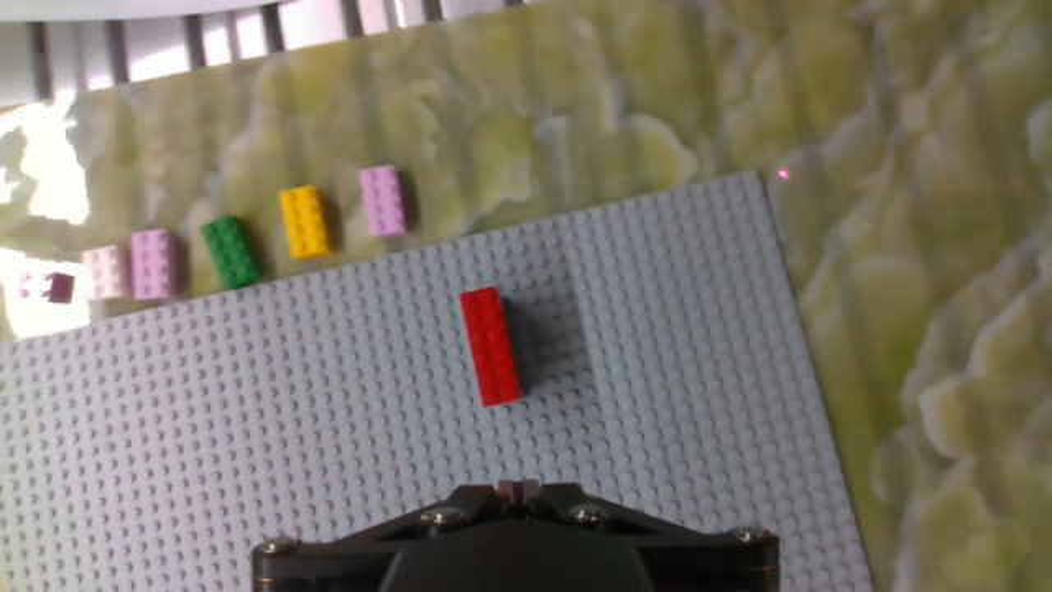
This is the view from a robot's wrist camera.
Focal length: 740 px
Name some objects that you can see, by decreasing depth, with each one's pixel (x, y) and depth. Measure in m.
purple lego brick: [55, 286]; 0.350 m
light pink lego brick: [32, 286]; 0.346 m
light pink lego brick: [152, 250]; 0.344 m
light pink lego brick: [107, 267]; 0.344 m
light pink lego brick: [380, 188]; 0.342 m
yellow lego brick: [303, 219]; 0.341 m
green lego brick: [224, 237]; 0.341 m
gray lego baseplate: [668, 374]; 0.331 m
red lego brick: [487, 333]; 0.299 m

